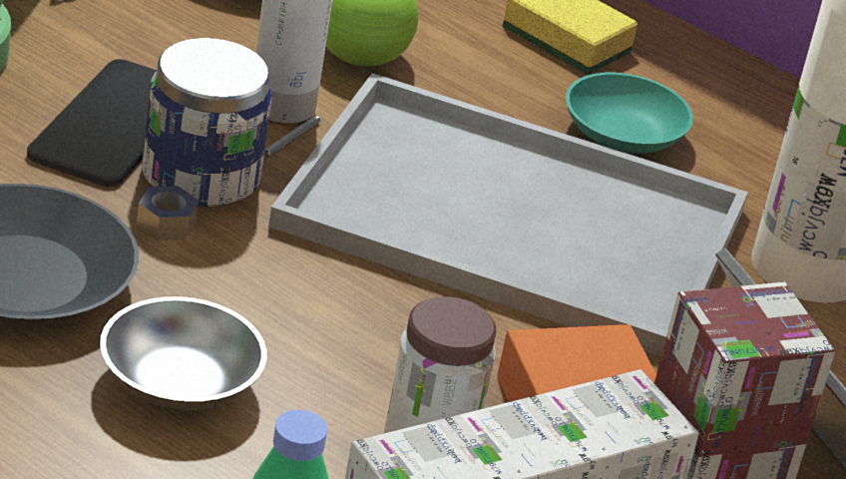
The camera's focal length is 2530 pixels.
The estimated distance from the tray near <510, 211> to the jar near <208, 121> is 0.25 m.
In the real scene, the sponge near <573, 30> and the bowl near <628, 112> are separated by 0.09 m, point to point.
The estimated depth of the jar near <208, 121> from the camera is 1.82 m.
